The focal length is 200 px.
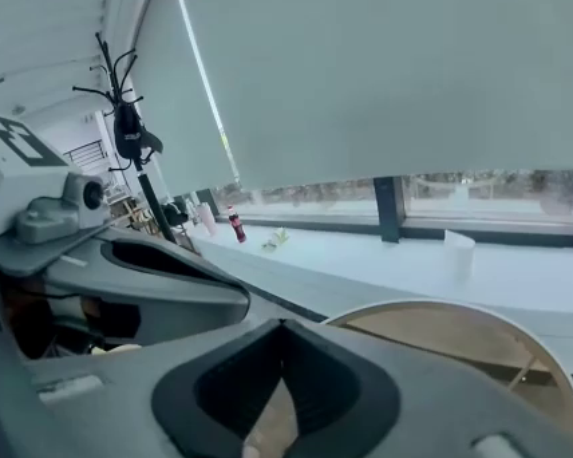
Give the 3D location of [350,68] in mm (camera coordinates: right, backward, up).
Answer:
(222, -562, 549)

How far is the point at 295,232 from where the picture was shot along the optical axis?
1238 millimetres

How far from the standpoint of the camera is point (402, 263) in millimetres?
705

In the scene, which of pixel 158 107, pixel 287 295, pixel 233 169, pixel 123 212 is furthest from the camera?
pixel 123 212

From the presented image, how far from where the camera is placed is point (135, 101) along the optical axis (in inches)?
33.48

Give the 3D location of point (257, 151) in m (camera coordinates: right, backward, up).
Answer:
(-0.158, -1.052, 0.421)

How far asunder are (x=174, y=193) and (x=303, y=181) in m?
2.046

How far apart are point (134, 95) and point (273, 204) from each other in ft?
8.256

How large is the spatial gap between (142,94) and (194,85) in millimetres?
1375

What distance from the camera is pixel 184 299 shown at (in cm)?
9.6

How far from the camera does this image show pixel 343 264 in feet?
2.690

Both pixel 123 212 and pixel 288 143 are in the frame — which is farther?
pixel 123 212

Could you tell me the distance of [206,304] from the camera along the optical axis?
0.336 feet

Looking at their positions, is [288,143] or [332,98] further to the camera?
[288,143]

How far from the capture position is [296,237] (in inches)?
46.14

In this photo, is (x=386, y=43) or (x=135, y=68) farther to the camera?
(x=135, y=68)

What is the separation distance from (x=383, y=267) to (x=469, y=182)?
0.518 m

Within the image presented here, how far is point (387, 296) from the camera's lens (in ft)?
2.133

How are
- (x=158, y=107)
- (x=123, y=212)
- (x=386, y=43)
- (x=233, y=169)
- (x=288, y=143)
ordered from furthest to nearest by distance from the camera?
(x=123, y=212) → (x=158, y=107) → (x=233, y=169) → (x=288, y=143) → (x=386, y=43)

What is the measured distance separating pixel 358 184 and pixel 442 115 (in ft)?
1.882

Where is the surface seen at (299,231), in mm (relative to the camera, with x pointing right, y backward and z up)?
(78, -1241, -13)

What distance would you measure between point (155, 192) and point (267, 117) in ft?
7.701

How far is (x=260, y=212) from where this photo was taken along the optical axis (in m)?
1.668
